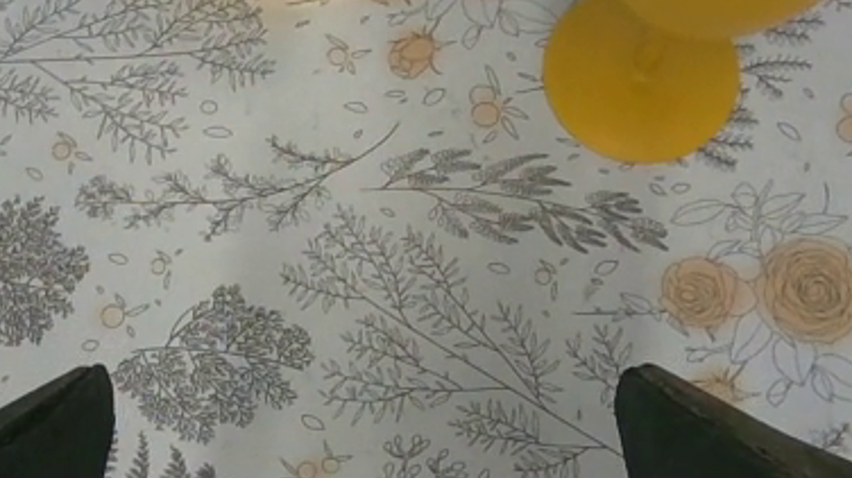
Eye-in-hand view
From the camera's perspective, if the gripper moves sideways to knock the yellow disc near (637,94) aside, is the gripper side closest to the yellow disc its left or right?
Right.

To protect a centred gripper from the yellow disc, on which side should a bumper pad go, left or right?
Right.

